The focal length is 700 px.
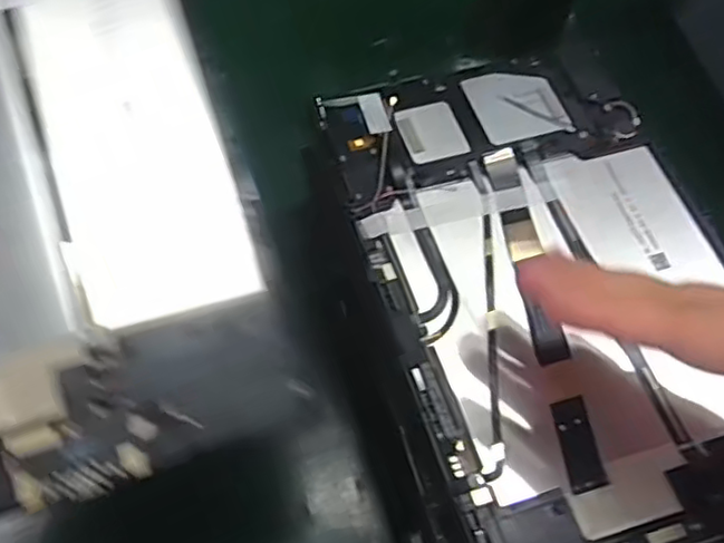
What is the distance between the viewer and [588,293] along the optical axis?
219 mm

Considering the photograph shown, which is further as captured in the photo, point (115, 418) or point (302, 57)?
point (302, 57)

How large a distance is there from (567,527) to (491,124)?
7.02 inches

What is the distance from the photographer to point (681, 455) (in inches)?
10.33

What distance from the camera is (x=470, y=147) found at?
12.70 inches

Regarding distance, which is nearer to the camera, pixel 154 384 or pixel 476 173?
pixel 154 384

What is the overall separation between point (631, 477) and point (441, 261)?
0.108 meters

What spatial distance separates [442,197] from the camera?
30.7 centimetres

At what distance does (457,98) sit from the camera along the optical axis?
33.7cm

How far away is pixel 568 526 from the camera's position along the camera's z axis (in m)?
0.244

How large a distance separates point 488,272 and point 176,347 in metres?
0.136

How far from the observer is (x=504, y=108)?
33.4 cm

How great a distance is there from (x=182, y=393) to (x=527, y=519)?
0.126 metres

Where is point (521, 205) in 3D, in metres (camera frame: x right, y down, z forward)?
(0.068, -0.028, 0.310)

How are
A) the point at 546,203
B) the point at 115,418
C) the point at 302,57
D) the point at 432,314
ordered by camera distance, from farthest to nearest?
the point at 302,57 → the point at 546,203 → the point at 432,314 → the point at 115,418

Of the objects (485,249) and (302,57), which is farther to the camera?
(302,57)

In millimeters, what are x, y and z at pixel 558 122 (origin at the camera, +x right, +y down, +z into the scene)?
(89, -68, 332)

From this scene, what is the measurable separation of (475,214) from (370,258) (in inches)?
2.04

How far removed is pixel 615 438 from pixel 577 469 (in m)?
0.019

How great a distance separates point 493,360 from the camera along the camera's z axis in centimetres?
27.5

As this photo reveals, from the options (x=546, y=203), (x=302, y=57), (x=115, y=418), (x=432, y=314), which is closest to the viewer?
(x=115, y=418)

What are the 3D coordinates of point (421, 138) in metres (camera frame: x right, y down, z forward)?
(0.026, -0.060, 0.322)

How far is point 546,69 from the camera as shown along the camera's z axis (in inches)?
13.72
